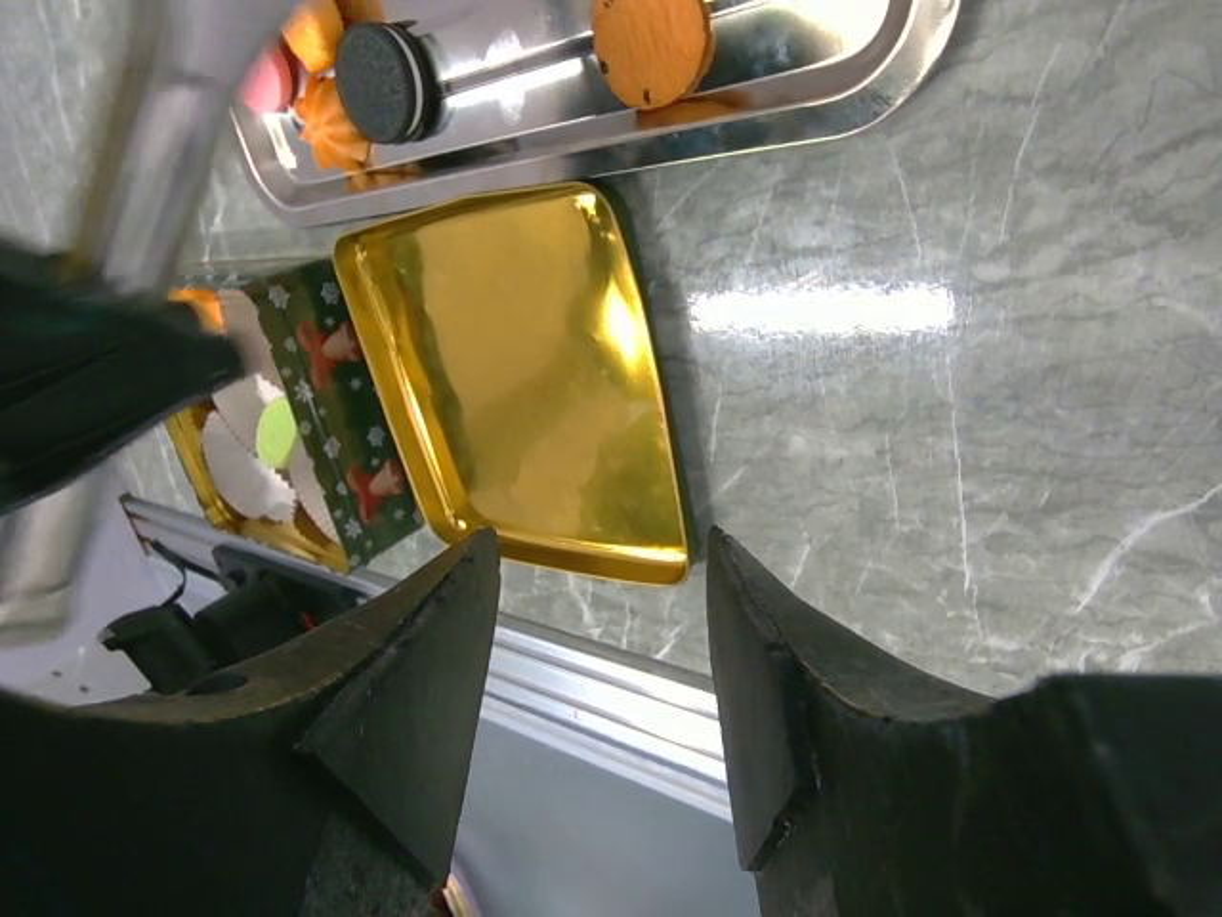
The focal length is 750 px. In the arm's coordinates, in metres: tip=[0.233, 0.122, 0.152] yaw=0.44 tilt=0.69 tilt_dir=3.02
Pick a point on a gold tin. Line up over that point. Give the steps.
Gold tin: at (499, 310)
Spot straight below the gripper: (860, 332)
Gap right in the picture ≈ -0.163 m
Gap up in the picture ≈ -0.024 m (measured parallel to the ground, though from here the point appears above the landing spot)
Picture right, in the arm's axes = (cos(yaw), sin(yaw)) = (cos(0.44), sin(0.44)) = (0.905, 0.426)
Picture up, in the arm's axes = (-sin(yaw), cos(yaw)) = (-0.426, 0.905)
Move = gap right × picture right + gap up × picture up = -0.163 × (0.905, 0.426) + (-0.024) × (-0.426, 0.905) = (-0.137, -0.091) m
New position = tip + move = (0.233, 0.122) + (-0.137, -0.091) = (0.096, 0.031) m
Distance to move = √((-0.137)² + (-0.091)²) = 0.164 m
Lined up before the move (within 0.02 m)? 0.164 ≥ 0.02, so no
